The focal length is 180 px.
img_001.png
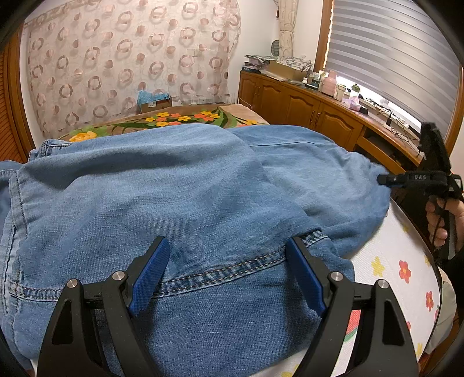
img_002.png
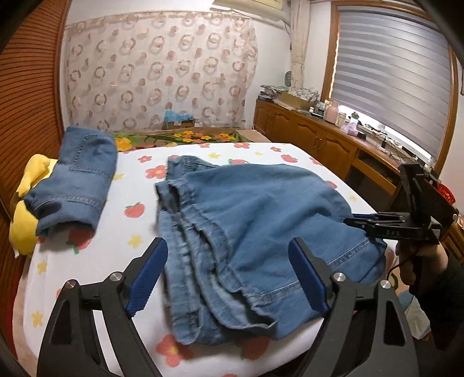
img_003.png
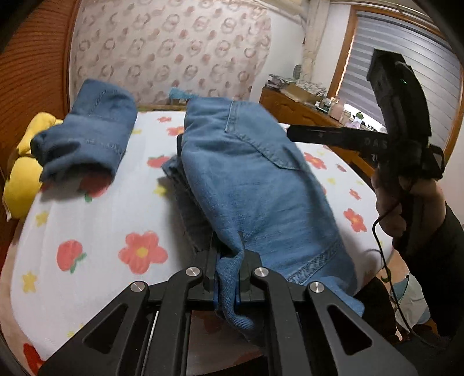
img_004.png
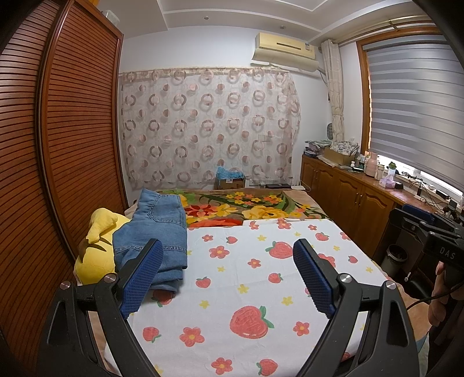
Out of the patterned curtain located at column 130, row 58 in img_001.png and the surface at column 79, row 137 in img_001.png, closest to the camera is the surface at column 79, row 137 in img_001.png.
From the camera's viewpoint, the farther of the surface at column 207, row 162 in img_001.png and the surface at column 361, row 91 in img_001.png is the surface at column 361, row 91 in img_001.png.
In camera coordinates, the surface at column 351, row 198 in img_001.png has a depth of 17.7 centimeters.
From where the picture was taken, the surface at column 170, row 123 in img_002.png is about 164.8 centimeters away.
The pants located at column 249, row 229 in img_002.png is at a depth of 19.4 centimeters.
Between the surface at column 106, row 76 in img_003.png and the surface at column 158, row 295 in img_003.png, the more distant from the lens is the surface at column 106, row 76 in img_003.png.
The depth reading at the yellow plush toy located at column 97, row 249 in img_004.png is 48.1 centimeters.
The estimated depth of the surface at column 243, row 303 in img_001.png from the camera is 8.7 centimeters.
